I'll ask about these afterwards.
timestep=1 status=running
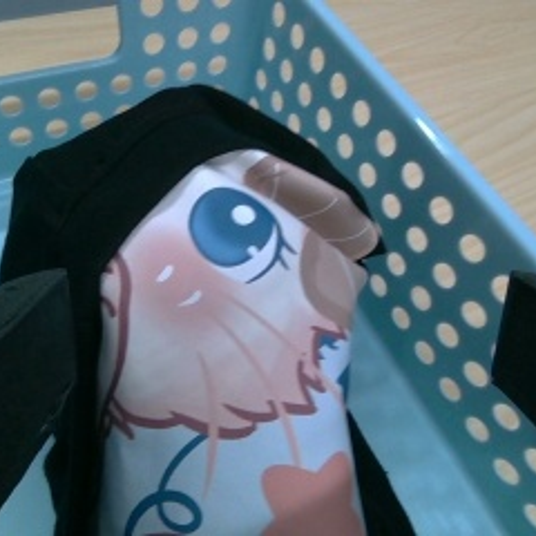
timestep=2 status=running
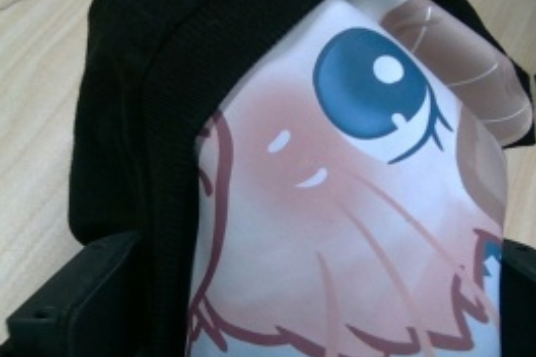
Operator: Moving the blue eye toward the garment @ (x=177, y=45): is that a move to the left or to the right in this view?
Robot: left
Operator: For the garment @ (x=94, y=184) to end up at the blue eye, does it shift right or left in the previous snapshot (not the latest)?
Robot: right
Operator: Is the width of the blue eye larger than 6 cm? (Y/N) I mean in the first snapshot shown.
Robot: N
